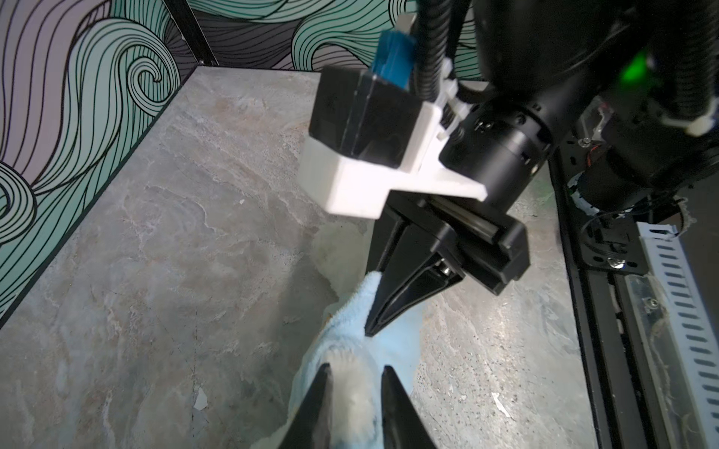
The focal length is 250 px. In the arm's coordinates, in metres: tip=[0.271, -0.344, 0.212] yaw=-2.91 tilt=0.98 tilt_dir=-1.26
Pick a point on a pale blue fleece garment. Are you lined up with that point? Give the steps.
Pale blue fleece garment: pixel (393, 347)
Where the gripper would land, going straight down: (358, 378)
Gap right in the image ≈ 0.019 m
Gap up in the image ≈ 0.019 m
Image right, in the arm's axes = (cos(yaw), sin(yaw)) = (cos(-2.91), sin(-2.91)) = (-0.973, -0.230)
Image up, in the arm's axes = (-sin(yaw), cos(yaw)) = (0.230, -0.973)
Move = gap right · image right + gap up · image up = 0.019 · (-0.973, -0.230) + 0.019 · (0.230, -0.973) = (-0.014, -0.023) m
New position = tip + move = (0.271, -0.344) + (-0.014, -0.023) = (0.257, -0.367) m
Distance to move = √((-0.014)² + (-0.023)²) = 0.027 m
Lined up (within 0.02 m)? 0.027 ≥ 0.02, so no
